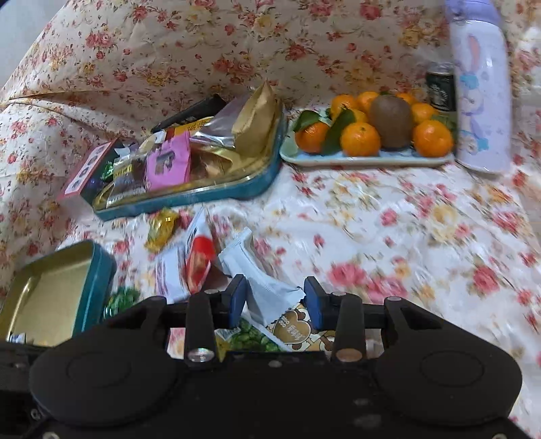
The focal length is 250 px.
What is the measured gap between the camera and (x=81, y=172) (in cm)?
34.6

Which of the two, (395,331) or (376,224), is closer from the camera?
(395,331)

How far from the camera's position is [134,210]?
0.288 meters

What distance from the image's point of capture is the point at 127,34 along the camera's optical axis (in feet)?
0.788

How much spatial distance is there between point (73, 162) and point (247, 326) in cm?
49.8

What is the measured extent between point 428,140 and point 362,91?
0.476ft

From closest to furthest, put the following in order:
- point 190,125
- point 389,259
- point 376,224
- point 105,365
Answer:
1. point 105,365
2. point 389,259
3. point 376,224
4. point 190,125

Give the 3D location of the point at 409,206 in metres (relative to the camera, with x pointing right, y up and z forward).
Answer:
(0.110, 0.012, 0.189)

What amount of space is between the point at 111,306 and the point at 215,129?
0.233 m

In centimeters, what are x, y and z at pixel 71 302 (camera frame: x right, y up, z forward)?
(-26.2, -10.3, 23.0)

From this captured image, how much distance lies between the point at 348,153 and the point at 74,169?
0.489 meters

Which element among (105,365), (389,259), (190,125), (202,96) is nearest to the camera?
(105,365)

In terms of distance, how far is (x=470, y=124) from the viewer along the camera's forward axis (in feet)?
0.569

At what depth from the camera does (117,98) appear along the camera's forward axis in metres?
0.366

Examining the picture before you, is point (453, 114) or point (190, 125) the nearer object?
point (453, 114)

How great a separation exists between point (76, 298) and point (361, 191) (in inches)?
13.76

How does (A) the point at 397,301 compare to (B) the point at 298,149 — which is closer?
(A) the point at 397,301

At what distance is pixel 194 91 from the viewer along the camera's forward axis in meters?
0.357

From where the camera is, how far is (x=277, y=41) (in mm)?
262

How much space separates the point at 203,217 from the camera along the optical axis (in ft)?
0.773

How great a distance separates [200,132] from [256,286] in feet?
0.702

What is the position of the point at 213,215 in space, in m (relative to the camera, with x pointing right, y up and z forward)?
(-0.063, 0.006, 0.244)

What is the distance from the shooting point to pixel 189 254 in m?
0.205
